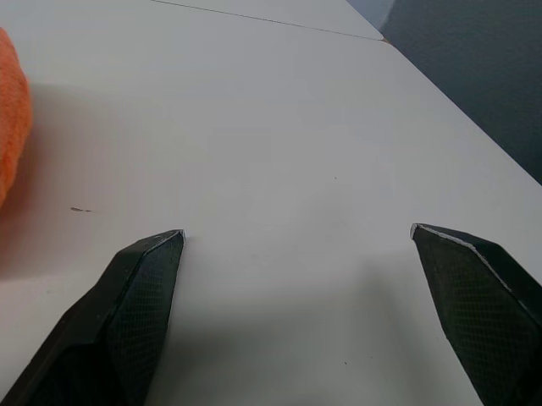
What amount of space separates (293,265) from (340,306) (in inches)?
0.78

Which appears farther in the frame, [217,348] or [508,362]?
[217,348]

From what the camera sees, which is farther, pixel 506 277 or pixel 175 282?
pixel 175 282

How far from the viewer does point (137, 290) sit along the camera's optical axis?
0.068m

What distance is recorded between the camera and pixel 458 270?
0.078 metres

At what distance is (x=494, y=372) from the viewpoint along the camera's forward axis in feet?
0.217

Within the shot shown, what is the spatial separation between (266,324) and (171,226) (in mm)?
44

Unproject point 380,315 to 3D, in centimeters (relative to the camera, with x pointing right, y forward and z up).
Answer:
(3.6, 10.6, -3.6)

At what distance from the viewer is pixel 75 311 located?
6.2 cm

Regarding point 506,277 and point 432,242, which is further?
point 432,242

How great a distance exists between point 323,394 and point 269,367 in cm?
1.6

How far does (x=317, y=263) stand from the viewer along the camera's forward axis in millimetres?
115

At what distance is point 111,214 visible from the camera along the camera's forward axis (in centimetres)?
10.8

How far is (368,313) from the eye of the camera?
0.106 meters

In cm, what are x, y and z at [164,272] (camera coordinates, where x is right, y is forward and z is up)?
(-2.5, 8.1, -1.7)

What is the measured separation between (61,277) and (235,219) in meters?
0.055

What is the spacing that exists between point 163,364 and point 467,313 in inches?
2.88

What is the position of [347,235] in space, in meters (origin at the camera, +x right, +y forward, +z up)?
(0.030, 0.125, -0.012)

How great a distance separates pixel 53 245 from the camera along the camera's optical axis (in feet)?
0.316

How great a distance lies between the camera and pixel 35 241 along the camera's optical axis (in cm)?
9.6

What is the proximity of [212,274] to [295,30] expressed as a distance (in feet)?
0.761
